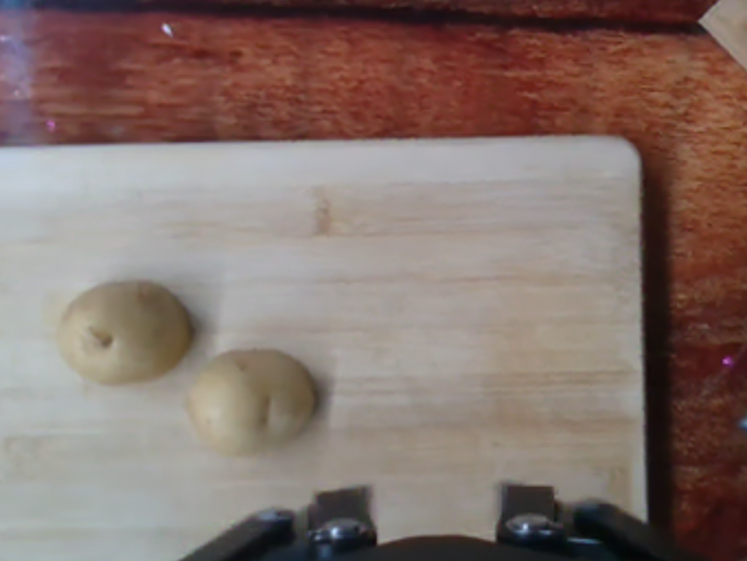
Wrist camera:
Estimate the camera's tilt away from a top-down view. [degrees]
Roughly 7 degrees.
